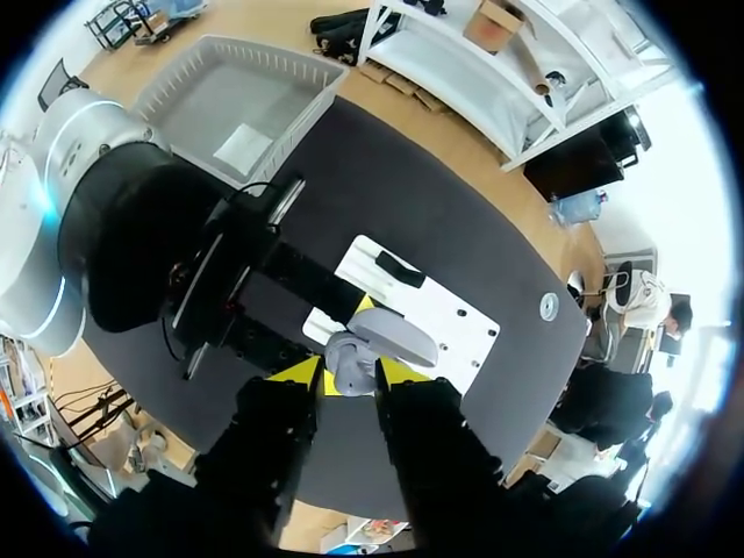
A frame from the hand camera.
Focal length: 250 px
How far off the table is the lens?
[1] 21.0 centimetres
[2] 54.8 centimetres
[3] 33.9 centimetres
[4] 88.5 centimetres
[3]
